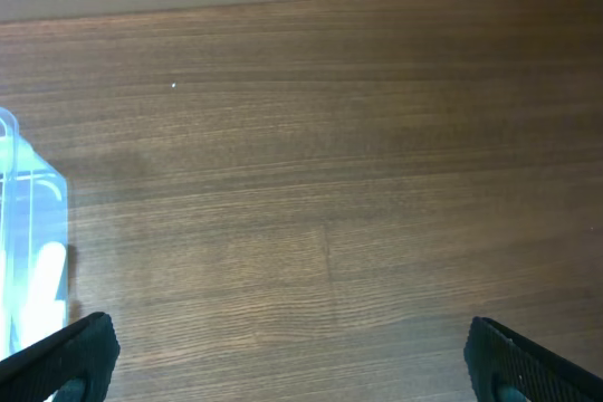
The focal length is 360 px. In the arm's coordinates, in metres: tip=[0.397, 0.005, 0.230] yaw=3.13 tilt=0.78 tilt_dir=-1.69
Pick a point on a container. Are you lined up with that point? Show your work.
Container: pixel (1, 288)
Spot straight below the gripper: (261, 329)
Error right in the picture ≈ -0.169 m
Error up in the picture ≈ 0.023 m
Picture right, in the arm's axes = (cos(yaw), sin(yaw)) = (cos(3.13), sin(3.13)) = (-1.000, 0.012)
Picture up, in the arm's axes = (-sin(yaw), cos(yaw)) = (-0.012, -1.000)
Move = error right × picture right + error up × picture up = -0.169 × (-1.000, 0.012) + 0.023 × (-0.012, -1.000) = (0.169, -0.025) m
Goal = tip + move = (0.397, 0.005) + (0.169, -0.025) = (0.566, -0.020) m
Length of the move = √(0.169² + (-0.025)²) = 0.171 m
Lined up (within 0.02 m)? 0.171 ≥ 0.02, so no
